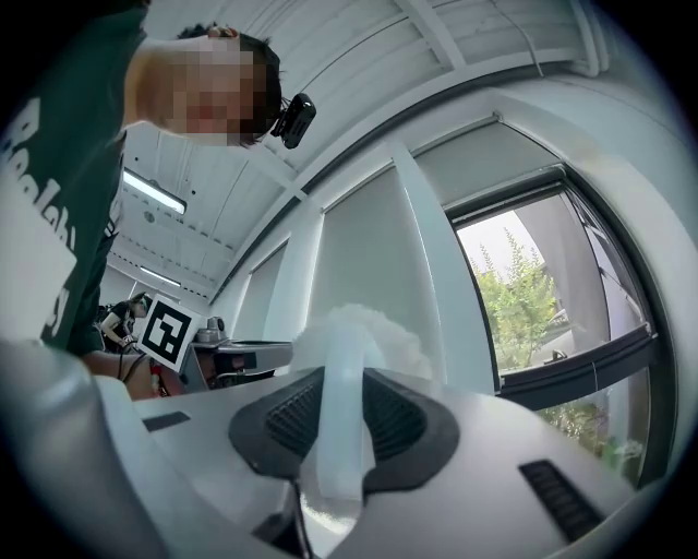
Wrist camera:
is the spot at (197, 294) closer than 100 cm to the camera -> nope
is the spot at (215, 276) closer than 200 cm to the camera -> nope
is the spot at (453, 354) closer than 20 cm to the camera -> nope
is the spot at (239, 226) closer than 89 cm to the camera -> nope
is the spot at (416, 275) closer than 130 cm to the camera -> yep
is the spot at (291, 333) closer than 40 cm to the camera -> nope
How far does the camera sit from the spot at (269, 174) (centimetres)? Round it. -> 117
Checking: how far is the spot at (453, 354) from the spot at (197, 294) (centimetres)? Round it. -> 526
